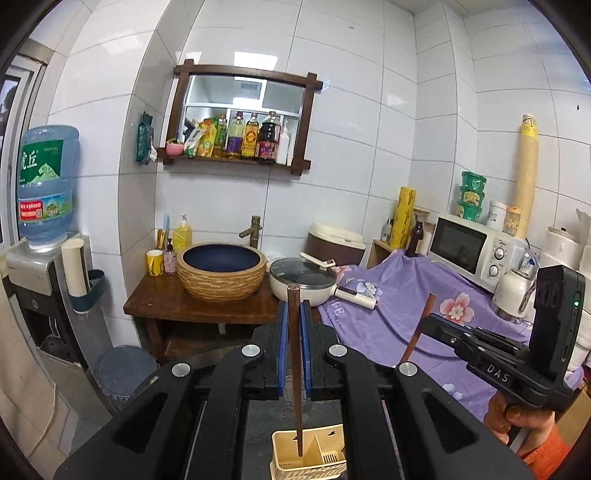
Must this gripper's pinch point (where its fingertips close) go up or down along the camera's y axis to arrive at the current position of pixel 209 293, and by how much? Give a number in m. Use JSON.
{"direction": "down", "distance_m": 0.131}

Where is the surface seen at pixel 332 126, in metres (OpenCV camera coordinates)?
(0.202, -0.662, 1.094)

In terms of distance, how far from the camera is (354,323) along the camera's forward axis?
0.862 meters

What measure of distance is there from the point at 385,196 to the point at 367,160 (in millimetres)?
253

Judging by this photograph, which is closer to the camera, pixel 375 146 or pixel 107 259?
pixel 107 259

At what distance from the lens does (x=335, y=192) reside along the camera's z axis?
1.223m

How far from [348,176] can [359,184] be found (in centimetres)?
8.8

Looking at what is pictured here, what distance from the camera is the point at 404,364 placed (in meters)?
0.064

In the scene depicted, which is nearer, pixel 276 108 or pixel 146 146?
pixel 146 146

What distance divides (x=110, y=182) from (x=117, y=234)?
190 millimetres

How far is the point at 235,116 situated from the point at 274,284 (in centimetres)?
79.6

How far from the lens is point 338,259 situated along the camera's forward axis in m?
1.059

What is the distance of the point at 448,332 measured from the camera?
15.1 cm

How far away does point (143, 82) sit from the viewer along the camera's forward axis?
532 millimetres

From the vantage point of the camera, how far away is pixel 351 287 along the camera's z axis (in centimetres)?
90.8

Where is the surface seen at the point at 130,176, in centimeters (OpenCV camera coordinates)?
(-63.4, -27.8, 67.2)

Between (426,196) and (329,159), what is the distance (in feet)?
2.011

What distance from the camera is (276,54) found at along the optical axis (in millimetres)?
883

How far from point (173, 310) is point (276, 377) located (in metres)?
0.813

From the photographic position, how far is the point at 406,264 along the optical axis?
1.060 m

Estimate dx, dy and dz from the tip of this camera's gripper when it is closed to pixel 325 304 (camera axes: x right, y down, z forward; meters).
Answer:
(0.128, 0.196, 0.787)

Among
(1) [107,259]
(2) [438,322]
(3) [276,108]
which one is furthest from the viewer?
(3) [276,108]

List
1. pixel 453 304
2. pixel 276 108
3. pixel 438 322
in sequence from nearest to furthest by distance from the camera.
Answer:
pixel 438 322 < pixel 453 304 < pixel 276 108

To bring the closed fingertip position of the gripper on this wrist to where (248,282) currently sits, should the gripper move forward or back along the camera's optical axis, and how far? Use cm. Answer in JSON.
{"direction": "forward", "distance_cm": 70.4}

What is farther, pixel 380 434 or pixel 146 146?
pixel 146 146

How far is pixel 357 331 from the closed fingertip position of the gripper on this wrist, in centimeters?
81.7

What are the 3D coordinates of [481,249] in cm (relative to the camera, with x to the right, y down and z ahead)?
(78.4, 0.4, 71.8)
